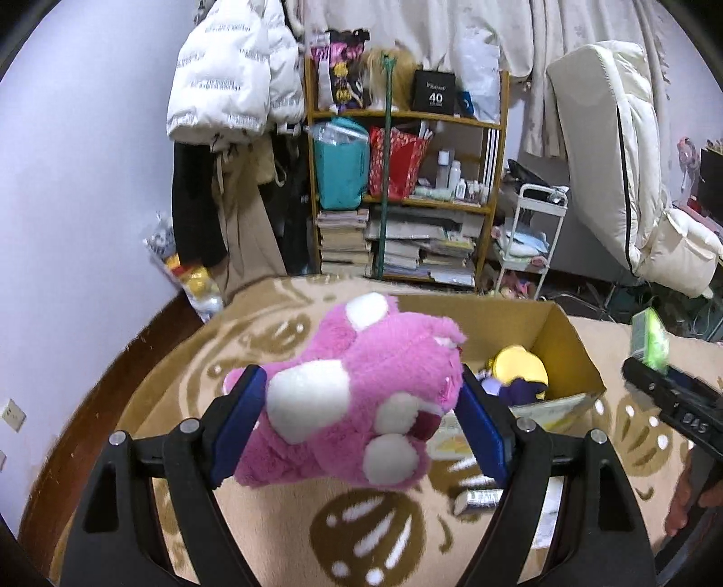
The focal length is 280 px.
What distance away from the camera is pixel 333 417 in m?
0.09

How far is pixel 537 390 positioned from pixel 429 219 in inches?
36.53

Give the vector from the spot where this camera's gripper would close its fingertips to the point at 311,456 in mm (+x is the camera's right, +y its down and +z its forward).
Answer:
(-17, 27, -37)

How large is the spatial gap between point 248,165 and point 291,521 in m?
1.01

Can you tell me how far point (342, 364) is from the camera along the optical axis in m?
0.10

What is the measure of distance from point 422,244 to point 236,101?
835 mm

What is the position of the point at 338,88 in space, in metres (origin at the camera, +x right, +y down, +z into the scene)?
(-0.065, -0.695, 0.753)

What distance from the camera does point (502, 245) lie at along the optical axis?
89.2cm

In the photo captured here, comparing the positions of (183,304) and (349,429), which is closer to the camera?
(349,429)

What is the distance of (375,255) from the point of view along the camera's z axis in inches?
43.89

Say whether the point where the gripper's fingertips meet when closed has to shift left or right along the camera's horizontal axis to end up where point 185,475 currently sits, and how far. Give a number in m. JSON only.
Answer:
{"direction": "left", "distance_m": 0.042}

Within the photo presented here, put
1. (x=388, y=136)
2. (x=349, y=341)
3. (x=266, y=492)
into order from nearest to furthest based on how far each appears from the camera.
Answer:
1. (x=349, y=341)
2. (x=266, y=492)
3. (x=388, y=136)

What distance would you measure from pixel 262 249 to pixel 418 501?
1.00 metres

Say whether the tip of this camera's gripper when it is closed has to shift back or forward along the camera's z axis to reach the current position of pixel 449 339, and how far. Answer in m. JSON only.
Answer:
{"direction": "back", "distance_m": 0.036}

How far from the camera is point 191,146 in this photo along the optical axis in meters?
0.69

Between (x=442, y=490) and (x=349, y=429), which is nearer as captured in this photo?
(x=349, y=429)

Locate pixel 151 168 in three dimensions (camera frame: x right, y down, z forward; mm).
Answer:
(-794, -485, 772)

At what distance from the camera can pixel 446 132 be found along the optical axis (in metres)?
1.02

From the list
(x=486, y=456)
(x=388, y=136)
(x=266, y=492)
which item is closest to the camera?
(x=486, y=456)

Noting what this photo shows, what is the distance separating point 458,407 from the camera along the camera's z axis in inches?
3.71

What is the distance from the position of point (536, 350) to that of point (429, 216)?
82.1 centimetres

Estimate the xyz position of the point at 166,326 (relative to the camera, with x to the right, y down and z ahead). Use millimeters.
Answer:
(-837, 140, 1006)

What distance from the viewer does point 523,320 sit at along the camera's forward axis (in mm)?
304

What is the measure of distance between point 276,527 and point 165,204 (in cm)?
115.2

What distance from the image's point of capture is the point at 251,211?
94.2cm

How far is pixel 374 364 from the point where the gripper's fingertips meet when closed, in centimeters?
4.1

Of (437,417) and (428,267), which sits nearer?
(437,417)
